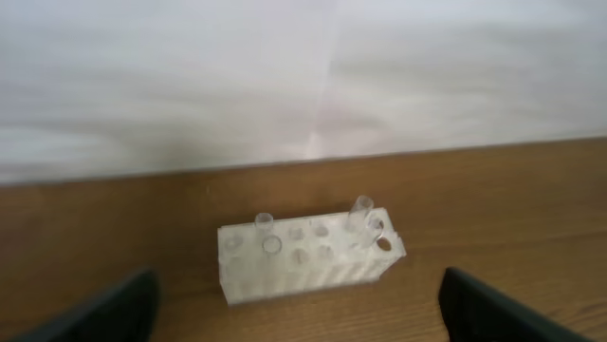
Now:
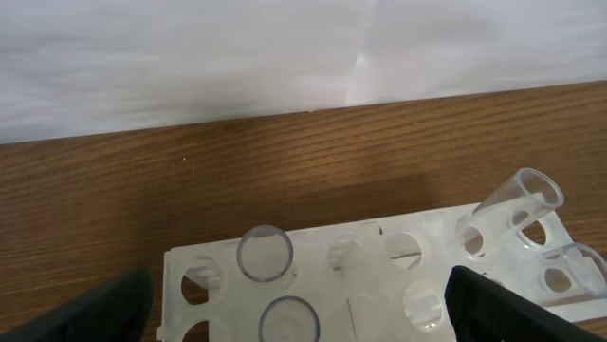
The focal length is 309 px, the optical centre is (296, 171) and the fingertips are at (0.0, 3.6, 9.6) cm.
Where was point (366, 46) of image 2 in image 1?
[316, 128]
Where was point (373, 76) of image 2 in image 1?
[320, 144]
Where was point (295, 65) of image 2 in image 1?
[275, 138]
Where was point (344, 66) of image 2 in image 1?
[303, 139]
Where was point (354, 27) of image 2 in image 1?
[308, 120]
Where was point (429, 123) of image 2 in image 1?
[355, 171]
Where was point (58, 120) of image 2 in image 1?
[128, 164]
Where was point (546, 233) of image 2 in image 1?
[383, 225]
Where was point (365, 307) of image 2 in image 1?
[303, 254]
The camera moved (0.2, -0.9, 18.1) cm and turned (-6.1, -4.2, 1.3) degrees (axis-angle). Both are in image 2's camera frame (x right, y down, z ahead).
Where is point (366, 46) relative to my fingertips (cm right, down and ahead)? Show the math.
Match in image 1: (316, 128)
Lens distortion: small
Corrected for the turn = (316, 128) rotated by (6.1, 4.2, -1.3) degrees = (338, 93)
Shift in y = 93 − 46 = 47 px
Pixels from centre = 93 − 171 = -78 px
Depth = (focal length × move down − pixels from centre × move ahead) / shift = (309 × (-0.9) − (-78) × 18.1) / 47 = (-278.1 − (-1411.8)) / 47 = 1133.7 / 47 = 24.1 cm
Right of the camera = (x − centre x) × depth / focal length = (366 − 296) × 24.1 / 309 = 5.5 cm
Down from the camera = (y − centre y) × depth / focal length = (46 − 171) × 24.1 / 309 = -9.7 cm
From the fingertips = (right, down, depth) − fingertips = (5.5, -9.7, 24.1) − (0.0, 3.6, 9.6) = (5.5, -13.3, 14.5) cm
Between the fingers? no
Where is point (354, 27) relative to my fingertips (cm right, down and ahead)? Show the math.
Match in image 1: (308, 120)
Lens distortion: small
Corrected for the turn = (308, 120) rotated by (6.1, 4.2, -1.3) degrees = (330, 85)
Shift in y = 85 − 27 = 58 px
Pixels from centre = 85 − 171 = -86 px
Depth = (focal length × move down − pixels from centre × move ahead) / shift = (309 × (-0.9) − (-86) × 18.1) / 58 = (-278.1 − (-1556.6)) / 58 = 1278.5 / 58 = 22.0 cm
Right of the camera = (x − centre x) × depth / focal length = (354 − 296) × 22.0 / 309 = 4.1 cm
Down from the camera = (y − centre y) × depth / focal length = (27 − 171) × 22.0 / 309 = -10.3 cm
From the fingertips = (right, down, depth) − fingertips = (4.1, -10.3, 22.0) − (0.0, 3.6, 9.6) = (4.1, -13.9, 12.4) cm
Between the fingers? no
